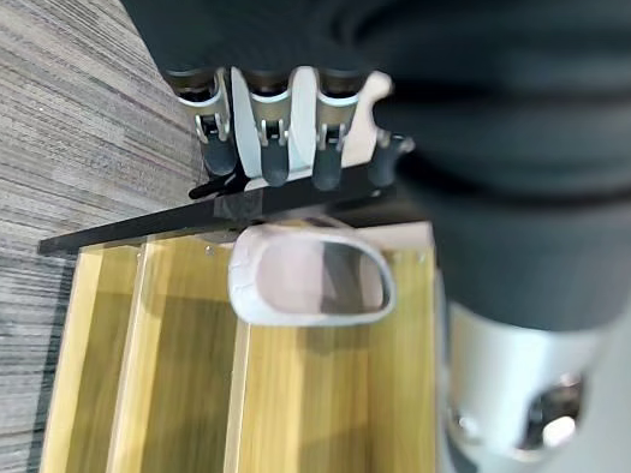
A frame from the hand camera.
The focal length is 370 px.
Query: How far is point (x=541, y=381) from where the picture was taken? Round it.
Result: Approximately 0.08 m.
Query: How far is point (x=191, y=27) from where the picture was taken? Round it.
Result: Approximately 0.07 m.
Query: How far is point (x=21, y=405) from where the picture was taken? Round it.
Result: Approximately 0.54 m.
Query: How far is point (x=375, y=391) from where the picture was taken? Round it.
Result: Approximately 0.44 m.
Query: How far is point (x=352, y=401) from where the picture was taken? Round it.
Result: Approximately 0.41 m.
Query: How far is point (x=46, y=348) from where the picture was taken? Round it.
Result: Approximately 0.57 m.
